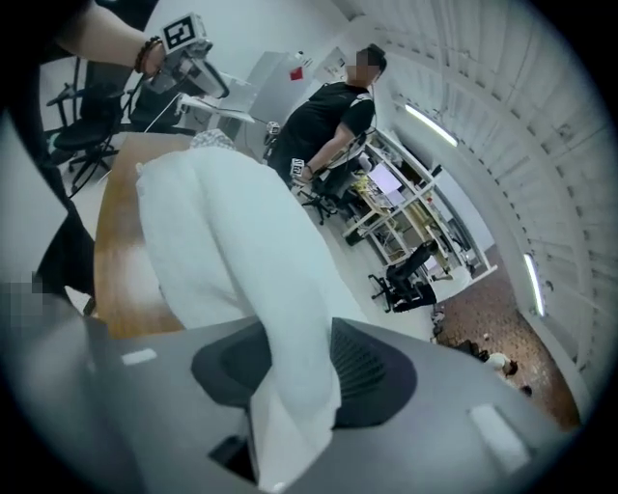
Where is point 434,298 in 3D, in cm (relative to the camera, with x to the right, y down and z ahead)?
(194.0, 84.8, 185.5)

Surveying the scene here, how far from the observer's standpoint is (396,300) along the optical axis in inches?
89.32

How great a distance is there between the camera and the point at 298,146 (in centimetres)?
86.9

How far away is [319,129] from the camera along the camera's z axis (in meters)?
0.79

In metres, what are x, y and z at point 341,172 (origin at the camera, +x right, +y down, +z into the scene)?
(0.382, -0.960, 1.778)

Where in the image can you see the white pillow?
[222,232]

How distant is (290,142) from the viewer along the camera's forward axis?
882 mm

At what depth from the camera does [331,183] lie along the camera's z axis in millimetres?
1882

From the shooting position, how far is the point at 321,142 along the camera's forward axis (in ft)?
2.76

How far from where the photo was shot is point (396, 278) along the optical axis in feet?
6.26

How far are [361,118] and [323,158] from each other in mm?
339

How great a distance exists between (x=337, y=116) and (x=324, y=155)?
0.28 m

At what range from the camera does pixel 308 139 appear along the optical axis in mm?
839
